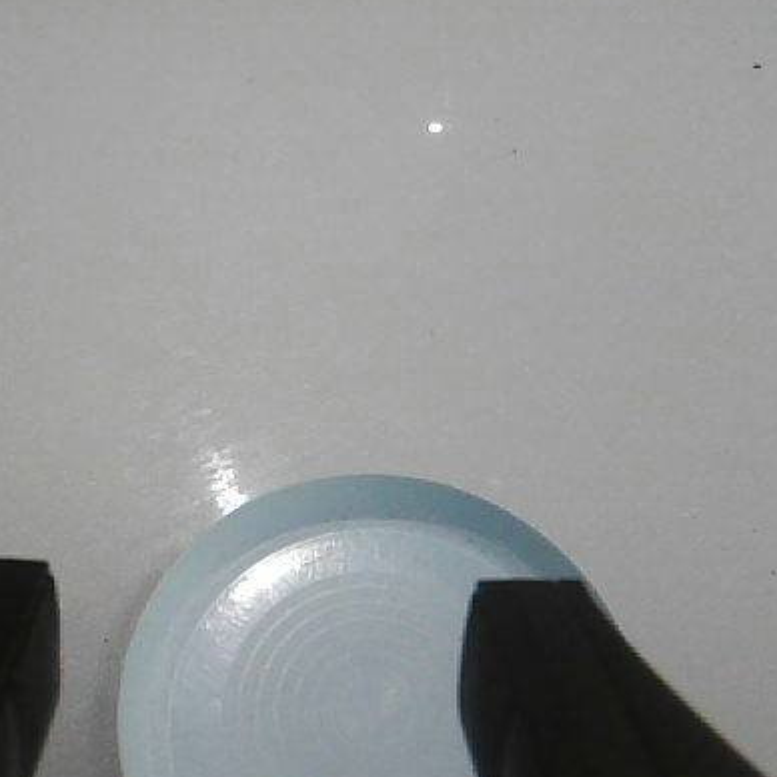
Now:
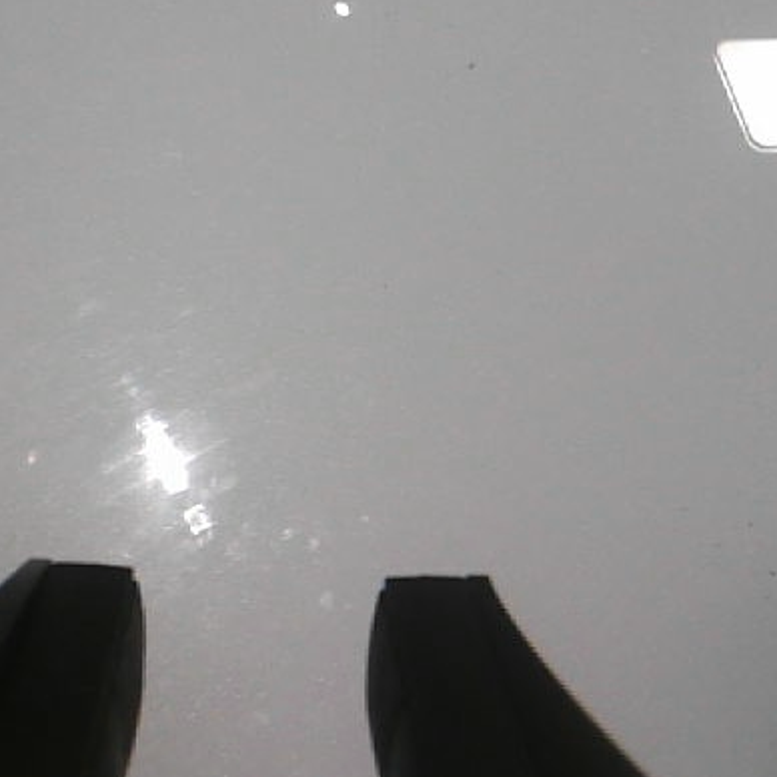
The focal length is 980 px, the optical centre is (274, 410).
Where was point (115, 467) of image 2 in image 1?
[200, 477]
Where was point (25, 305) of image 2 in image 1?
[129, 350]
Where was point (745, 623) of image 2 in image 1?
[750, 612]
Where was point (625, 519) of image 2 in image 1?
[643, 524]
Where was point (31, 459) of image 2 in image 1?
[131, 471]
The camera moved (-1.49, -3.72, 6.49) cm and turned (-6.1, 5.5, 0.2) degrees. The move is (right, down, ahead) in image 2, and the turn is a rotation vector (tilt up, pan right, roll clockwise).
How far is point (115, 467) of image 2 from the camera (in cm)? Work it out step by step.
Same point in image 1: (200, 477)
Lens distortion: small
Without the rotation = (200, 477) rotated by (6.1, -5.5, -0.2) degrees = (105, 373)
Shift in y = 373 − 467 = -94 px
Pixels from centre = 373 − 410 = -37 px
Depth = (focal length × move down − pixels from centre × move ahead) ÷ shift = (980 × (-3.72) − (-37) × 6.49) ÷ (-94) = (-3645.6 − (-240.13)) ÷ (-94) = -3405.47 ÷ (-94) = 36.2 cm
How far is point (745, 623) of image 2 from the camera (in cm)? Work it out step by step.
Same point in image 1: (750, 612)
Lens distortion: small
Without the rotation = (750, 612) rotated by (6.1, -5.5, -0.2) degrees = (633, 498)
Shift in y = 498 − 623 = -125 px
Pixels from centre = 498 − 410 = 88 px
Depth = (focal length × move down − pixels from centre × move ahead) ÷ shift = (980 × (-3.72) − 88 × 6.49) ÷ (-125) = (-3645.6 − 571.12) ÷ (-125) = -4216.72 ÷ (-125) = 33.7 cm
